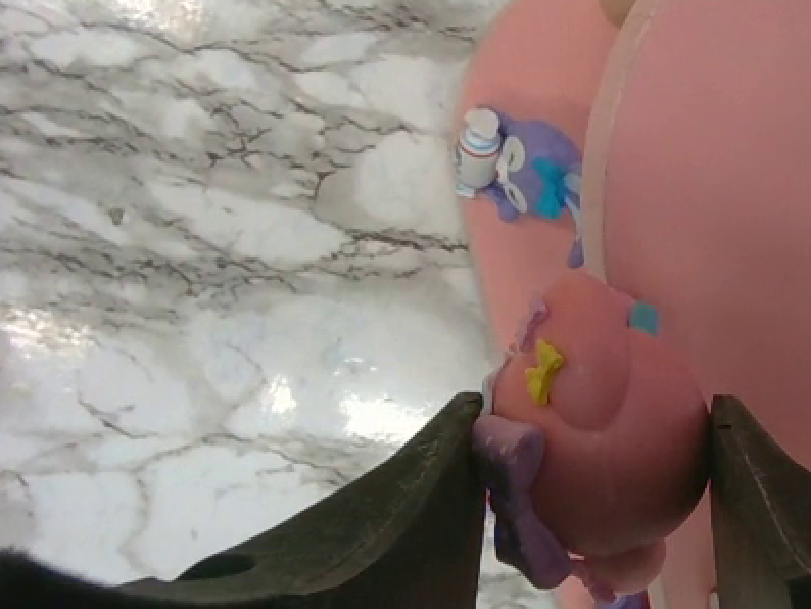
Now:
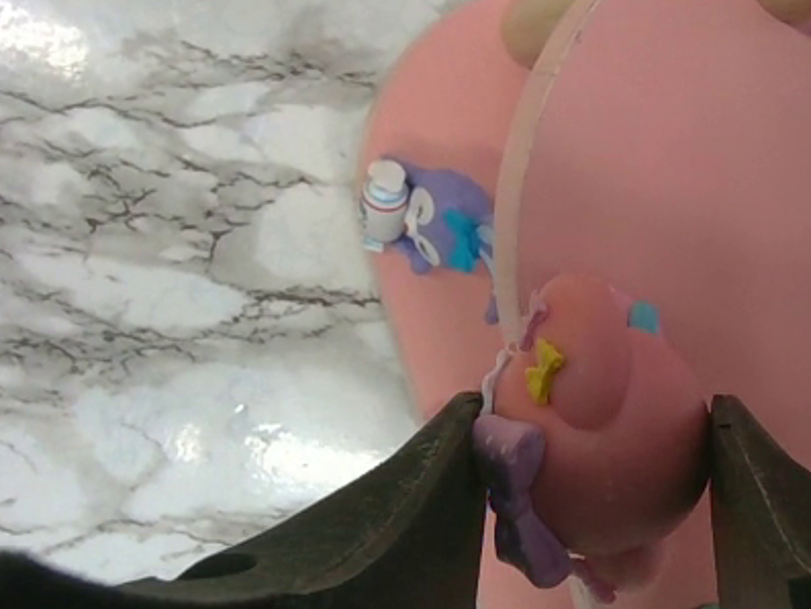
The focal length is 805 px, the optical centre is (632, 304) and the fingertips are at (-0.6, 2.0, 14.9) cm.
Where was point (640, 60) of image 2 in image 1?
[731, 7]
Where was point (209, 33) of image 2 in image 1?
out of view
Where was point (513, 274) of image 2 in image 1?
[597, 229]
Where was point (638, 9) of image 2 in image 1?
out of view
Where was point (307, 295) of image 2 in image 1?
[400, 237]
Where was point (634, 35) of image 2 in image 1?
out of view
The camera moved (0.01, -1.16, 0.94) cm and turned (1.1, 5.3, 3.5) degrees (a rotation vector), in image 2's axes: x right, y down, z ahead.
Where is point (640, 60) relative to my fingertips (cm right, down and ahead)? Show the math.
In image 1: (731, 7)
Lens distortion: small
Corrected for the turn = (731, 7) rotated by (-1.1, -5.3, -3.5) degrees = (638, 23)
Shift in y = 23 − 60 = -37 px
Pixels from centre = 23 − 304 = -281 px
Depth = (focal length × move down − pixels from centre × move ahead) ÷ shift = (805 × (-1.16) − (-281) × 0.94) ÷ (-37) = (-933.8 − (-264.14)) ÷ (-37) = -669.66 ÷ (-37) = 18.1 cm
Right of the camera = (x − centre x) × depth ÷ focal length = (640 − 632) × 18.1 ÷ 805 = 0.2 cm
Down from the camera = (y − centre y) × depth ÷ focal length = (60 − 304) × 18.1 ÷ 805 = -5.5 cm
From the fingertips = (right, down, depth) − fingertips = (0.2, -5.5, 18.1) − (-0.6, 2.0, 14.9) = (0.8, -7.5, 3.2) cm
If I closed now, would that point be between the fingertips? no
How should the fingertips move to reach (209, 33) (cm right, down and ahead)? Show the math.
In image 1: out of view, so can't triangulate
Depth by eye ≈ 30.4 cm
Right of the camera ≈ -16.2 cm
Down from the camera ≈ -10.4 cm
From the fingertips = (right, down, depth) − fingertips = (-16.2, -10.4, 30.4) − (-0.6, 2.0, 14.9) = (-15.6, -12.4, 15.5) cm
If I closed now, would that point be between the fingertips? no
